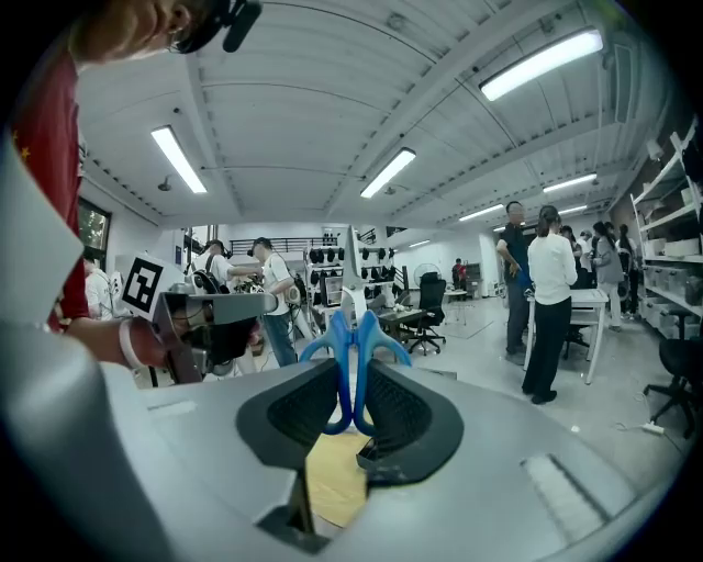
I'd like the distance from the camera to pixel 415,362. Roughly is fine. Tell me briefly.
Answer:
1.8 meters.
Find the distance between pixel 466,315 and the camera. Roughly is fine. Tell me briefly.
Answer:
The camera is 3.3 meters from pixel 466,315.
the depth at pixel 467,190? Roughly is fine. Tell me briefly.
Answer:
Around 2.9 meters.
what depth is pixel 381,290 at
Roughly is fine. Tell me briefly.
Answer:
3.6 meters, roughly.
